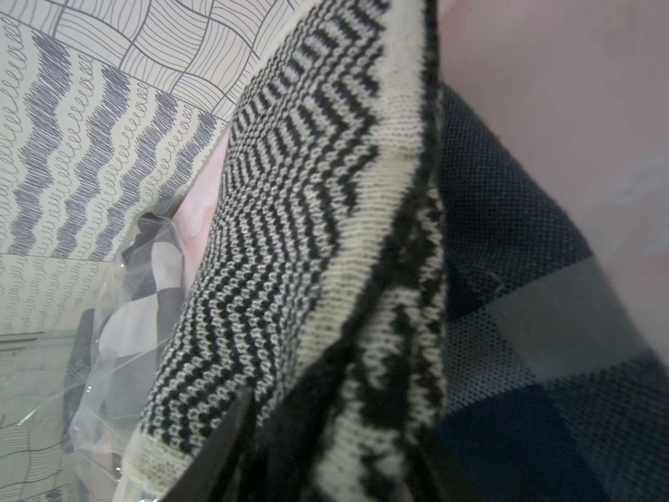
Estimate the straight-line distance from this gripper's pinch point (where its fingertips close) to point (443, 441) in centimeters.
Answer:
4.0

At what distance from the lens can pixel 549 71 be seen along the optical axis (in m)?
0.148

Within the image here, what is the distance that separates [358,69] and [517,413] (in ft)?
0.455

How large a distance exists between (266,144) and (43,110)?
0.355 metres

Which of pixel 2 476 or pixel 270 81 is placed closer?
pixel 270 81

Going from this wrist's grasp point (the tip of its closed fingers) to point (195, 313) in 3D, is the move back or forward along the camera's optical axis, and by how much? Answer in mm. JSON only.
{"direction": "forward", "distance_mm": 39}

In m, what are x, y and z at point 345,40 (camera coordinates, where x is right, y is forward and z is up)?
(0.004, 0.120, 0.084)

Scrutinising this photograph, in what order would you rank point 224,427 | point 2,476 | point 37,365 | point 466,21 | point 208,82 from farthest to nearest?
1. point 37,365
2. point 2,476
3. point 208,82
4. point 466,21
5. point 224,427

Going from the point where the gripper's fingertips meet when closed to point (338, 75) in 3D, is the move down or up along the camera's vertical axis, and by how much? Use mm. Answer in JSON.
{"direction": "up", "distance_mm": 121}

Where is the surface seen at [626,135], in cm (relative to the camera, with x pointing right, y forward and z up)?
(12.6, 12.9, 4.7)

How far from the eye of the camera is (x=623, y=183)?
0.128 meters

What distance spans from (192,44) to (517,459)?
0.427 metres

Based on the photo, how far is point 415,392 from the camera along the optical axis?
2.89 inches

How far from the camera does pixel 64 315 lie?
68.4cm

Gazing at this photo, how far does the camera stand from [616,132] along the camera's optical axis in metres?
0.130

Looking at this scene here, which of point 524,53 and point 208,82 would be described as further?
point 208,82

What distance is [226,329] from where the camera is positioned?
122mm

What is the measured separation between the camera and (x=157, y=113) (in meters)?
0.360

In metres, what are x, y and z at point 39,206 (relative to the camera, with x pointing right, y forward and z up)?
(-0.462, 0.410, 0.064)

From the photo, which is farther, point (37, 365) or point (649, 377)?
point (37, 365)

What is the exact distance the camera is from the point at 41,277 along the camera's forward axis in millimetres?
538

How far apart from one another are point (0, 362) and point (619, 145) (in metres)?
1.139

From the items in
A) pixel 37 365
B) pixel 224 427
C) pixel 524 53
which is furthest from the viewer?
pixel 37 365

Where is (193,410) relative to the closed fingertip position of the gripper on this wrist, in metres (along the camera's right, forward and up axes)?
(-0.052, 0.016, -0.011)

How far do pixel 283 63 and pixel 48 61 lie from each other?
30.4 cm

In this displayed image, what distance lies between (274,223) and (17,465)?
96.7cm

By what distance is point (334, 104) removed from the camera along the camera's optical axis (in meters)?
0.125
